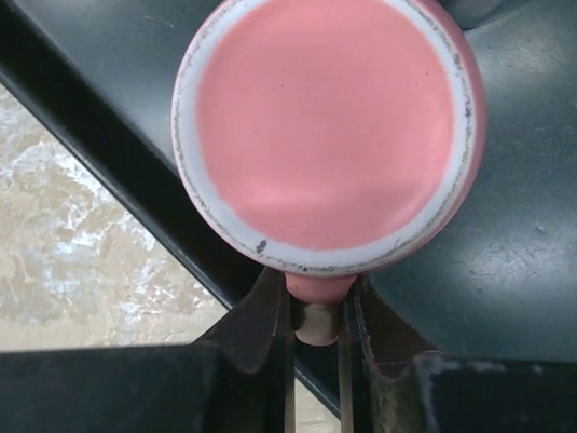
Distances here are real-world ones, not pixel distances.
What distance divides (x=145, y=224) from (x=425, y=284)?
0.116 m

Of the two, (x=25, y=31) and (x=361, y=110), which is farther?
(x=25, y=31)

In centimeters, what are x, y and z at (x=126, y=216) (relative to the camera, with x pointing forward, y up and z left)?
(21.2, 0.0, 7.1)

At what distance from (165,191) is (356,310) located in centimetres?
11.7

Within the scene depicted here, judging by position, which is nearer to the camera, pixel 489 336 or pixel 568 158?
pixel 568 158

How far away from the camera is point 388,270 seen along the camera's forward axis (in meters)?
0.196

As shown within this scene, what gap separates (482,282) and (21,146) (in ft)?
0.683

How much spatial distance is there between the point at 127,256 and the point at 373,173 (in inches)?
6.34

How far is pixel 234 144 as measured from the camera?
87mm

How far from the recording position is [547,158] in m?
0.175

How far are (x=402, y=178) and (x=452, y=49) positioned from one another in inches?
0.94

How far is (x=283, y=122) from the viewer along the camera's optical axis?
3.35 inches

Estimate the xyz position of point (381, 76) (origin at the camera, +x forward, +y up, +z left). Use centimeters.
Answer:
(8.1, 2.5, -1.6)

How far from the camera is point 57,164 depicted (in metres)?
0.212

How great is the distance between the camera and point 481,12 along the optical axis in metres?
0.167

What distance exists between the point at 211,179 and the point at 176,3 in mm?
128

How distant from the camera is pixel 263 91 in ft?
0.279

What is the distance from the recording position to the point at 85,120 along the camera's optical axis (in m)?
0.189

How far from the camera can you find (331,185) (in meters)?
0.085

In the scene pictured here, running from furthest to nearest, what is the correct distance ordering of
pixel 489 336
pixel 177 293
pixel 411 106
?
pixel 177 293 → pixel 489 336 → pixel 411 106

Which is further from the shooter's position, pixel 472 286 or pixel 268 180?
pixel 472 286

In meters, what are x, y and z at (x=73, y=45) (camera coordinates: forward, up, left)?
(0.197, 0.070, 0.088)

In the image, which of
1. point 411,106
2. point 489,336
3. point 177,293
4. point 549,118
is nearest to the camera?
point 411,106
